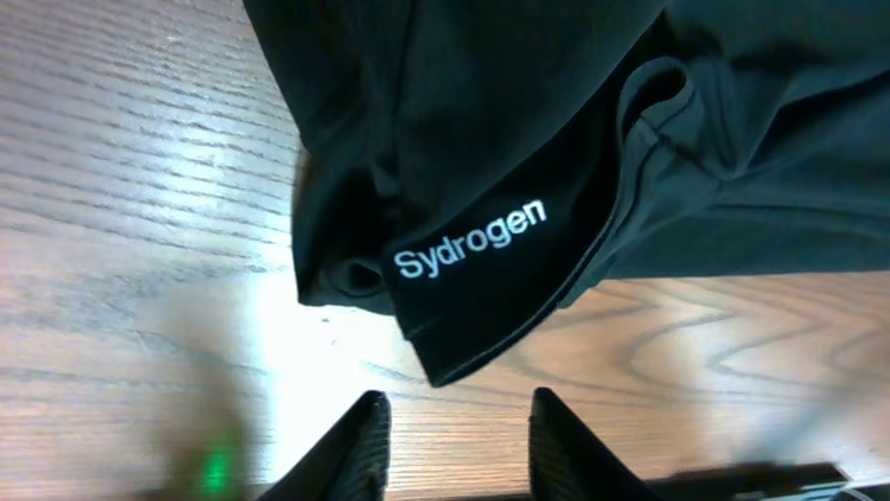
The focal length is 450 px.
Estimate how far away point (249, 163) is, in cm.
17.5
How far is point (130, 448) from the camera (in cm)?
23.5
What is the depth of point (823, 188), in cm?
24.5
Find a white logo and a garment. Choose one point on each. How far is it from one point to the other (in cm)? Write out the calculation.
White logo: pixel (415, 263), depth ≈ 13.8 cm
Garment: pixel (561, 145), depth ≈ 14.9 cm
Difference in the image plane ≈ 6.1 cm
Depth difference = 14.9 - 13.8 = 1.1 cm
Total distance = sqrt(difference in the image plane^2 + depth difference^2) = sqrt(6.1^2 + 1.1^2) = 6.2 cm
